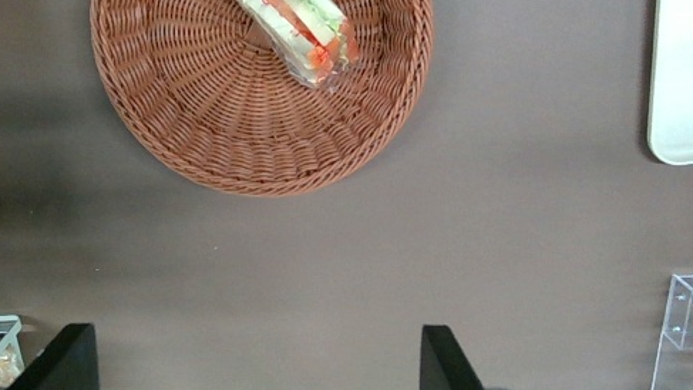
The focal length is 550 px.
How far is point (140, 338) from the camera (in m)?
0.634
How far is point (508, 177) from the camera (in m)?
0.569
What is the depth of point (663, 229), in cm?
58.5
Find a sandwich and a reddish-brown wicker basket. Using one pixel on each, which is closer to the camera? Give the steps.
Sandwich: pixel (283, 7), depth ≈ 42.0 cm
Reddish-brown wicker basket: pixel (144, 80), depth ≈ 51.4 cm
Depths: 42.0 < 51.4
Closer: sandwich
